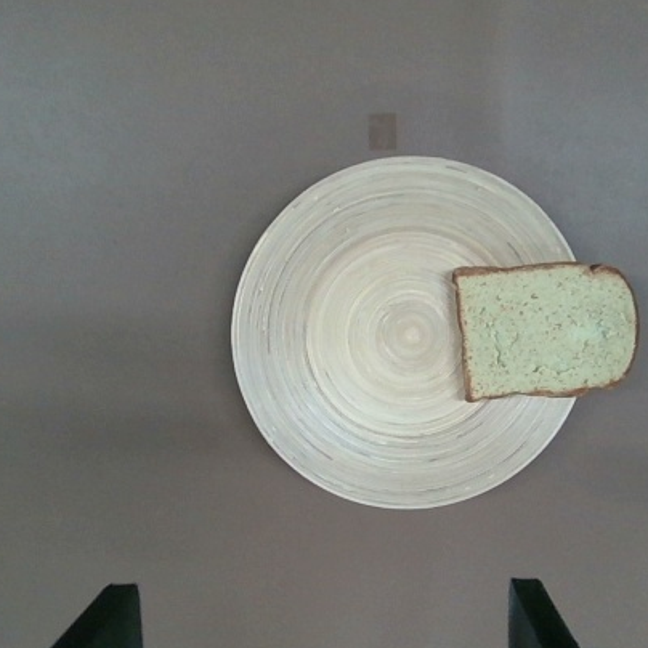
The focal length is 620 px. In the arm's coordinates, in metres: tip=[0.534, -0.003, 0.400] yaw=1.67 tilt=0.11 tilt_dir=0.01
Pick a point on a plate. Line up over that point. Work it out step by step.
Plate: pixel (345, 336)
Where the gripper would land: (360, 339)
Offset right in the image: about -0.013 m
Offset up in the image: about 0.003 m
Image right, in the arm's axes = (cos(yaw), sin(yaw)) = (cos(1.67), sin(1.67)) = (-0.099, 0.995)
Image up, in the arm's axes = (-sin(yaw), cos(yaw)) = (-0.995, -0.099)
Move = offset right * image right + offset up * image up = -0.013 * (-0.099, 0.995) + 0.003 * (-0.995, -0.099) = (-0.002, -0.013) m
New position = tip + move = (0.534, -0.003) + (-0.002, -0.013) = (0.532, -0.016) m
Length of the move = sqrt((-0.002)^2 + (-0.013)^2) = 0.013 m
Lined up to begin with (within 0.02 m)? 0.013 < 0.02, so yes
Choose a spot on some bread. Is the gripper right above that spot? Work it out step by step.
Bread: pixel (546, 332)
Where the gripper would land: (360, 339)
Offset right in the image: about 0.154 m
Offset up in the image: about 0.010 m
Image right, in the arm's axes = (cos(yaw), sin(yaw)) = (cos(1.67), sin(1.67)) = (-0.099, 0.995)
Image up, in the arm's axes = (-sin(yaw), cos(yaw)) = (-0.995, -0.099)
Move = offset right * image right + offset up * image up = 0.154 * (-0.099, 0.995) + 0.010 * (-0.995, -0.099) = (-0.025, 0.152) m
New position = tip + move = (0.534, -0.003) + (-0.025, 0.152) = (0.509, 0.149) m
Length of the move = sqrt((-0.025)^2 + 0.152^2) = 0.154 m
Lined up (within 0.02 m)? 0.154 >= 0.02, so no
